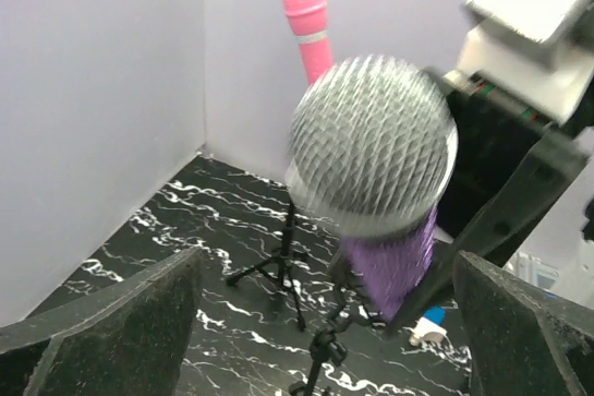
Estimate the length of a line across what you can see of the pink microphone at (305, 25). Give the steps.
Real size ≈ 4.0 cm
Edges: (292, 29), (327, 21)
Apparent size = sqrt((327 - 292)^2 + (29 - 21)^2) = 36 px
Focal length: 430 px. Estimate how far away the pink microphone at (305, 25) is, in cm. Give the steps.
Distance = focal length * real size / apparent size = 430 * 4.0 / 36 = 47.8 cm
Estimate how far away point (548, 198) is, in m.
0.19
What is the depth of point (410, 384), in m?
0.70
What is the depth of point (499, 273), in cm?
11.8
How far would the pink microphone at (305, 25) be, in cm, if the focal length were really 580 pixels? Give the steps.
Distance = focal length * real size / apparent size = 580 * 4.0 / 36 = 64.4 cm
